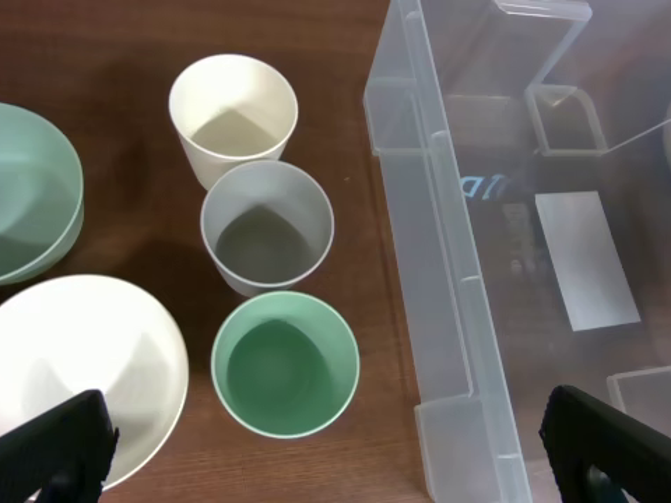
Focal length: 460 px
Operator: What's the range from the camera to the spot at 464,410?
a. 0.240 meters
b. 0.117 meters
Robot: a
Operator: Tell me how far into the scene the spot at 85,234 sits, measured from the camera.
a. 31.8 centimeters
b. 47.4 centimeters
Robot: a
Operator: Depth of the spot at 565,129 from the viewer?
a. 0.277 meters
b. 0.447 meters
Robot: b
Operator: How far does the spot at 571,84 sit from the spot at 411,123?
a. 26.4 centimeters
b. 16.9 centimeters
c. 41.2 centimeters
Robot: a
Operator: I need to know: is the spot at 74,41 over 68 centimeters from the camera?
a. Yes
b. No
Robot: b
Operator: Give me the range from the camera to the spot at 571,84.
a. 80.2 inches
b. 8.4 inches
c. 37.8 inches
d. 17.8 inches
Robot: d
